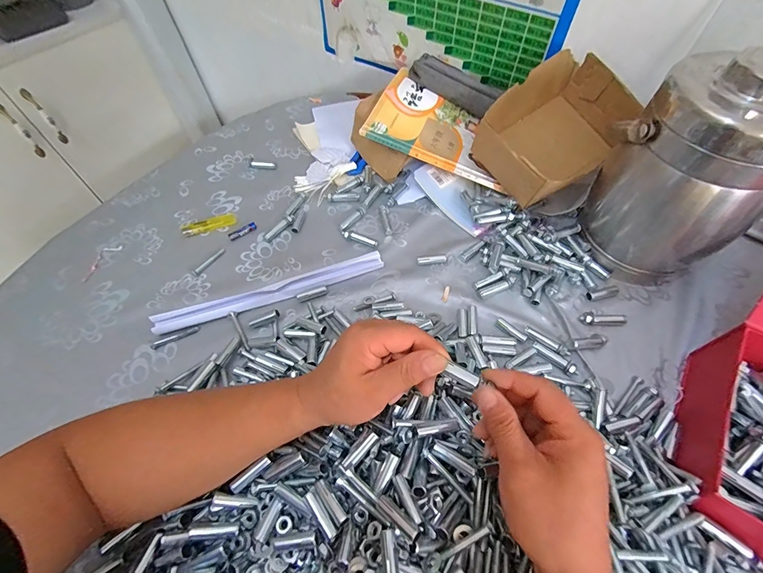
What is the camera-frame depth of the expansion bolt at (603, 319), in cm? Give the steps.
Edge pixels: (579, 317), (626, 322)
Actual span across the view ≈ 5.8 cm
Span in pixels = sqrt((626 - 579)^2 + (322 - 317)^2) = 47 px
Focal length ≈ 350 px
Depth = focal length * actual span / span in pixels = 350 * 5.8 / 47 = 43.2 cm
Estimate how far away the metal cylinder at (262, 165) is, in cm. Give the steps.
Edge pixels: (249, 164), (276, 166)
Actual span across the view ≈ 4.7 cm
Span in pixels = sqrt((276 - 249)^2 + (166 - 164)^2) = 27 px
Depth = focal length * actual span / span in pixels = 350 * 4.7 / 27 = 60.9 cm
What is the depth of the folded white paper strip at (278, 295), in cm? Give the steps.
Edge pixels: (151, 328), (382, 260)
Actual span across the view ≈ 31.3 cm
Span in pixels = sqrt((382 - 151)^2 + (328 - 260)^2) = 241 px
Depth = focal length * actual span / span in pixels = 350 * 31.3 / 241 = 45.5 cm
